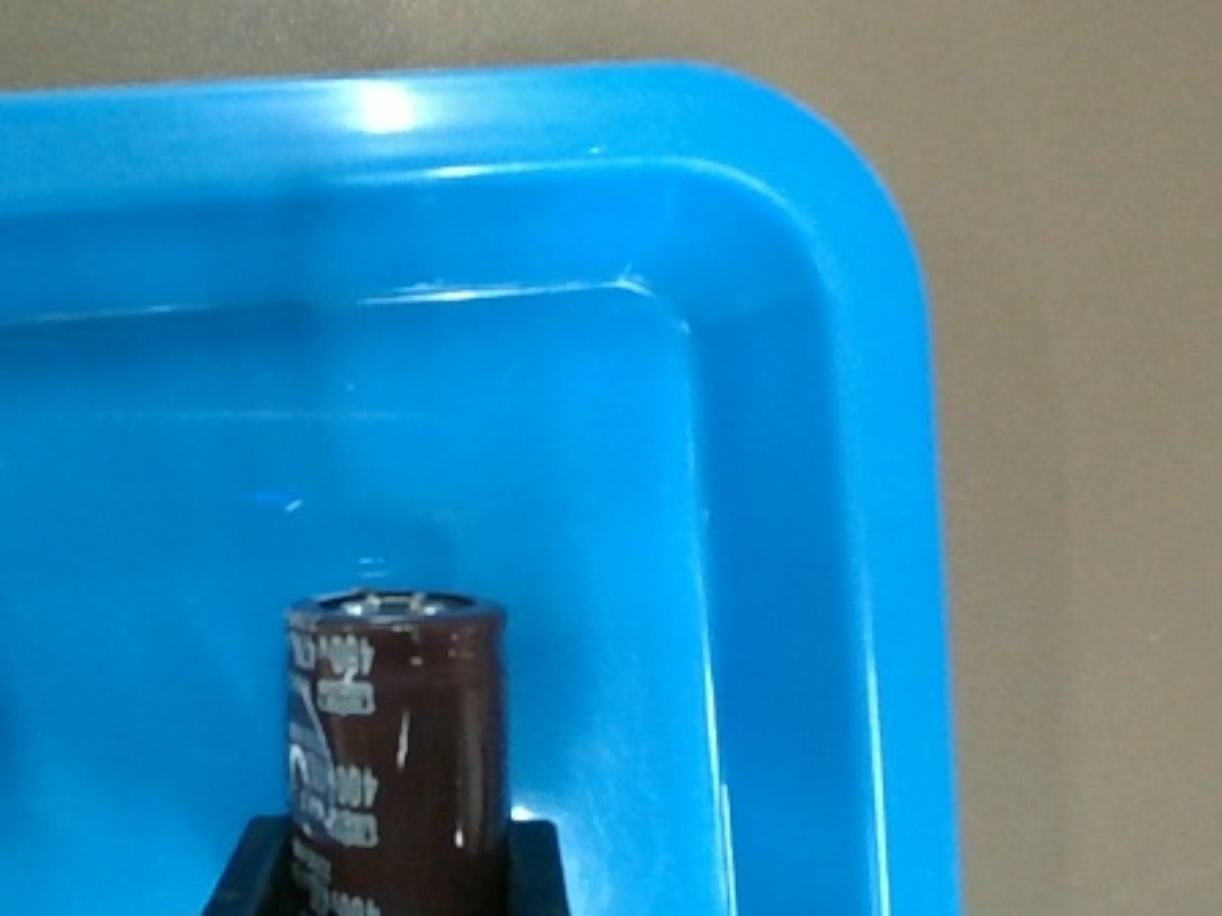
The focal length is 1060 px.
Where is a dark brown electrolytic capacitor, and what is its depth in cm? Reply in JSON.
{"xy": [395, 783], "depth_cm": 12.7}
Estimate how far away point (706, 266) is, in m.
0.156
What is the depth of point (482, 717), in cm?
13.2
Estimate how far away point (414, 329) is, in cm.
16.2
